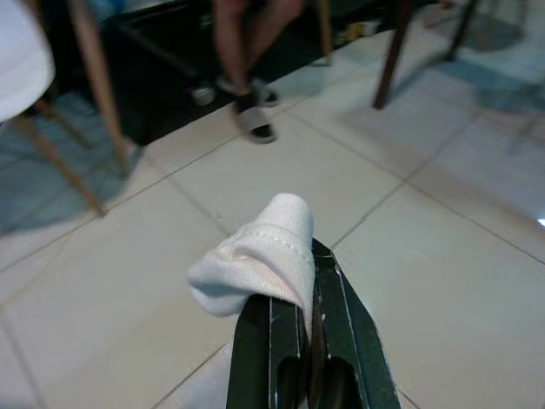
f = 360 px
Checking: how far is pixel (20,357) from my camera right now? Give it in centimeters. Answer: 84.3
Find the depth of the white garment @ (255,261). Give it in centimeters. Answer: 7.7
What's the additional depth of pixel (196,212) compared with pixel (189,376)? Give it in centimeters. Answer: 25.6
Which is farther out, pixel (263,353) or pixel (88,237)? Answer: pixel (88,237)
